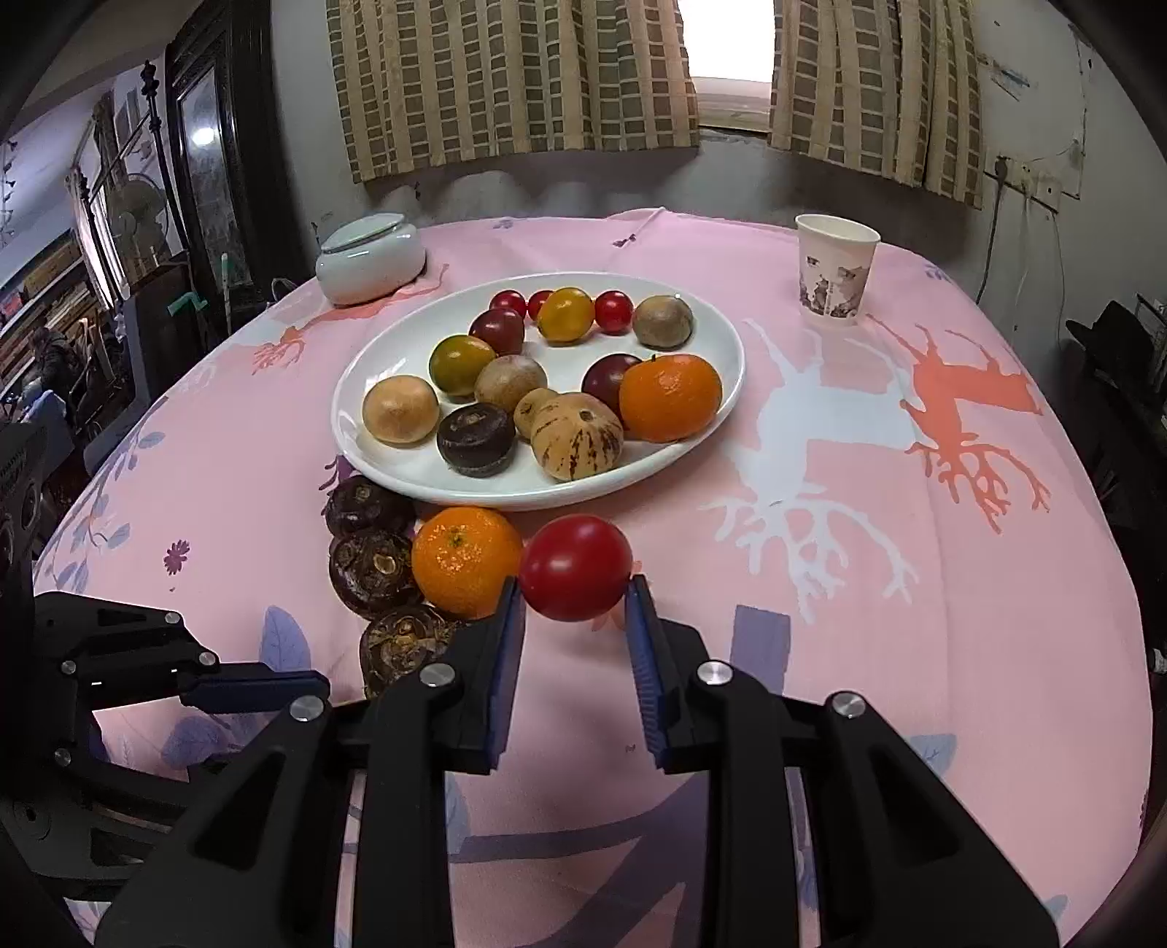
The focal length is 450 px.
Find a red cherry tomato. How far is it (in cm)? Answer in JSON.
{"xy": [575, 567], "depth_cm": 10.9}
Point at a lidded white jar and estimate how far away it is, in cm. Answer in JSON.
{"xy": [369, 256], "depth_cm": 41.8}
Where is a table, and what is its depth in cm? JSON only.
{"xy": [949, 620], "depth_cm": 13.8}
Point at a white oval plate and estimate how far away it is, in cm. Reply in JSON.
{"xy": [719, 343], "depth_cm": 26.6}
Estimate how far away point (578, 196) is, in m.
0.930
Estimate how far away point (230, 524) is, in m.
0.228
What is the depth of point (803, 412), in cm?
24.3
